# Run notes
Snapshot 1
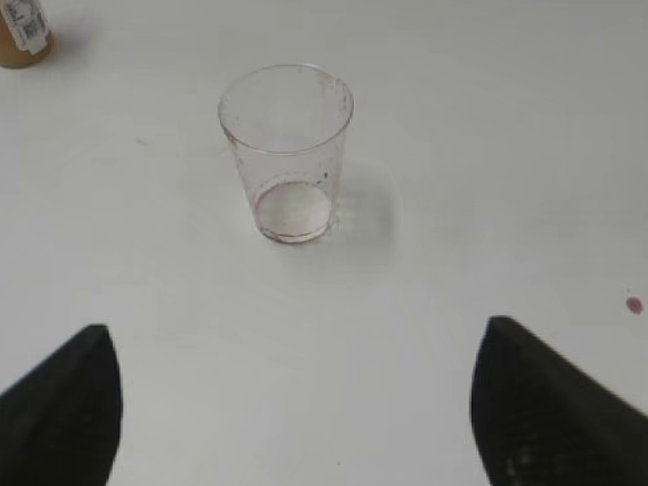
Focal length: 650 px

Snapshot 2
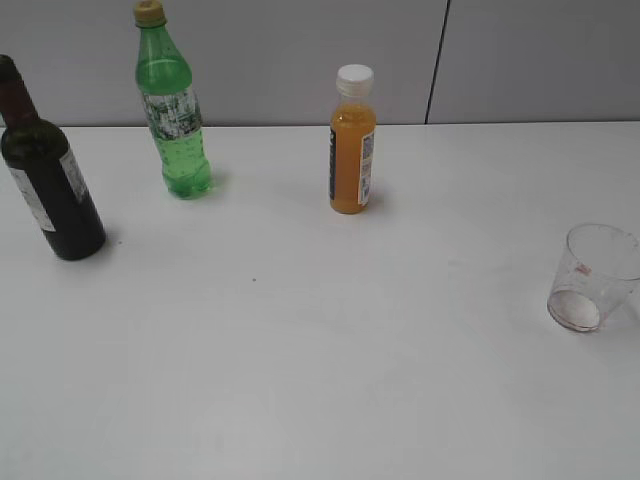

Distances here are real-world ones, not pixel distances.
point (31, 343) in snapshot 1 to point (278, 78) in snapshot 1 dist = 20.6cm.
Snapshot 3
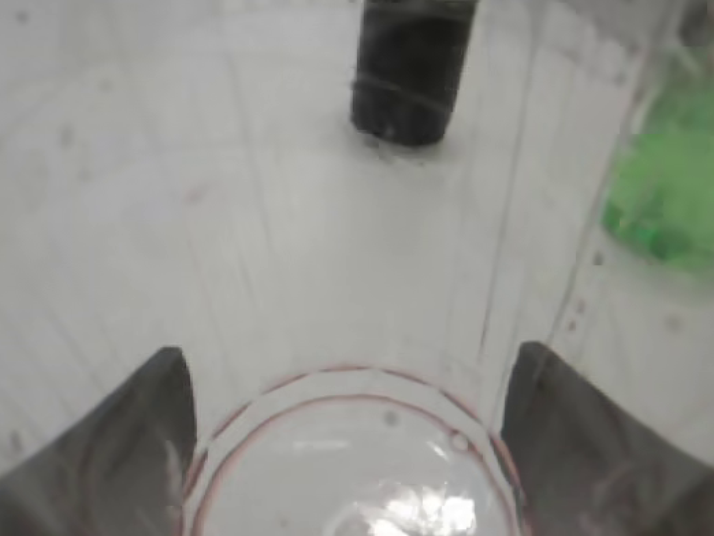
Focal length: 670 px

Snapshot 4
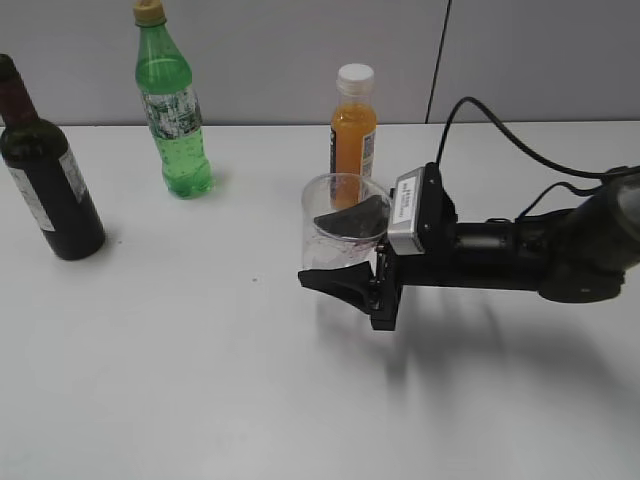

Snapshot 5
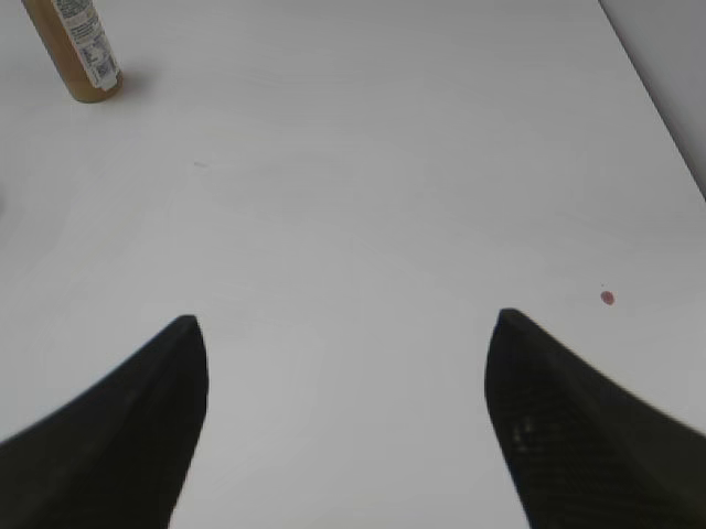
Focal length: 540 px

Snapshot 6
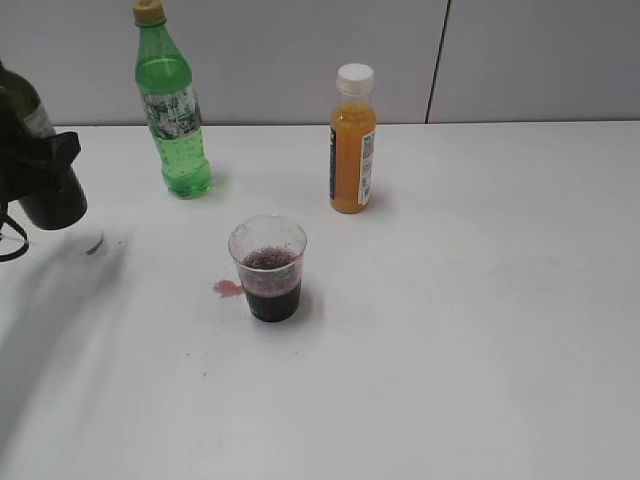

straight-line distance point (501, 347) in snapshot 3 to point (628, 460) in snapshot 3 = 16.0cm.
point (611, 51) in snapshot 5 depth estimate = 53.2cm.
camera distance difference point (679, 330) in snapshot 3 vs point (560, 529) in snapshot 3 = 17.3cm.
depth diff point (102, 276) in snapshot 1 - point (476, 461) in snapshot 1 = 6.7cm.
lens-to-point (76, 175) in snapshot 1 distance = 43.9cm.
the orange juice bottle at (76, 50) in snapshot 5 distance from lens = 46.1cm.
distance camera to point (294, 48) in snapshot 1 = 51.2cm.
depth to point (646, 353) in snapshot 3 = 25.8cm.
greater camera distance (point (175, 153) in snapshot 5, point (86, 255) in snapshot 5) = Point (175, 153) in snapshot 5.
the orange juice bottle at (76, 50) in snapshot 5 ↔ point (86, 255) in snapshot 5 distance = 18.6cm.
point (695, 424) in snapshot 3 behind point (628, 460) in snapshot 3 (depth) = 15.0cm.
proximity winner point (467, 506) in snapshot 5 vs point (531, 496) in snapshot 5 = Point (531, 496) in snapshot 5.
